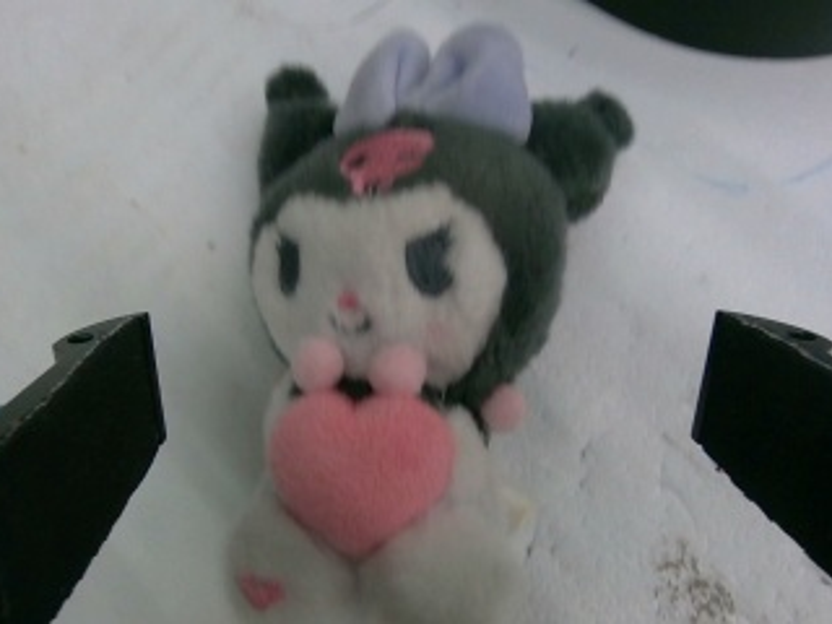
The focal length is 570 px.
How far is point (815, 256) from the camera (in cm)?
14.3
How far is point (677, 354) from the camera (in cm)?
13.9
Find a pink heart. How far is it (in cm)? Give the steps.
Position in the image: (360, 456)
Opposite edges: (299, 397), (418, 517)
Size in the image = √((418 − 299)² + (517 − 397)²) = 169 px
True size ≈ 2.7 cm
Depth = focal length × true size / size in the image = 570 × 2.7 / 169 = 9.1 cm
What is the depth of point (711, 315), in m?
0.141
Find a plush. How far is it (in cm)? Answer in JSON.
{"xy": [430, 183], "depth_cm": 9.6}
